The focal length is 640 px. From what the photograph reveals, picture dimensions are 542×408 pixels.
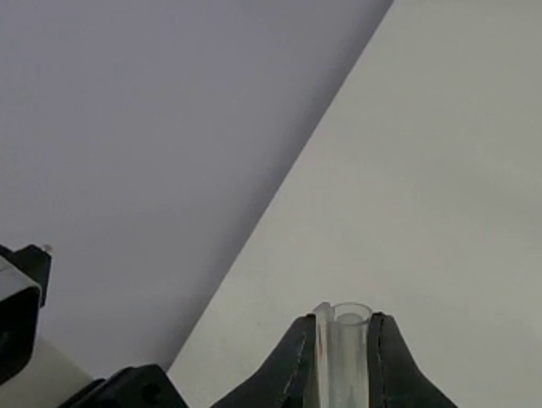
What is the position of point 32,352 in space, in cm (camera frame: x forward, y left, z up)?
(21.3, 7.6, -4.8)

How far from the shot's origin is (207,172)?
69.4 centimetres

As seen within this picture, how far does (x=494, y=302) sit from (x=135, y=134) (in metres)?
0.401

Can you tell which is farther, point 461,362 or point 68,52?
point 68,52

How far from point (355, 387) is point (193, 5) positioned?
0.552 meters

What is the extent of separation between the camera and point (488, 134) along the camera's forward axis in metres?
0.477

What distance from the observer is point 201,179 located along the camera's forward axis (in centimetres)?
69.4

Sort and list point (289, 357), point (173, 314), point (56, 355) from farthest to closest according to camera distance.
1. point (173, 314)
2. point (56, 355)
3. point (289, 357)

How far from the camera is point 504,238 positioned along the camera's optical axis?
0.418 meters

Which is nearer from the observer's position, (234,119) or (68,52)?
(68,52)

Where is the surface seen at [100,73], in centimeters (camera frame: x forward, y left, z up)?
(62.9, 15.6, 12.0)

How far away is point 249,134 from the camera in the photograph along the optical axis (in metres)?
0.696

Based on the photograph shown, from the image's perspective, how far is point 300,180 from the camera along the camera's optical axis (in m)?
0.674

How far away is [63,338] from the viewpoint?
69.9 cm

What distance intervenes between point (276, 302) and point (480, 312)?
24.1 cm

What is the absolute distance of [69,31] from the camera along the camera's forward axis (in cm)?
61.0

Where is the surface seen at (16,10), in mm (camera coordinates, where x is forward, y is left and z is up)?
(591, 214, 164)

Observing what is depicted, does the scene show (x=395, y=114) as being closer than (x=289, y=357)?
No

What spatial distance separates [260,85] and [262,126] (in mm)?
42

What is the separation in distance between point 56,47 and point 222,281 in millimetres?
295

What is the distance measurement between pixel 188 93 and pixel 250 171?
106 millimetres

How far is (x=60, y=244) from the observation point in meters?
0.665

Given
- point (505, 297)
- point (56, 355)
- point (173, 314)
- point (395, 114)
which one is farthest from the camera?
point (173, 314)
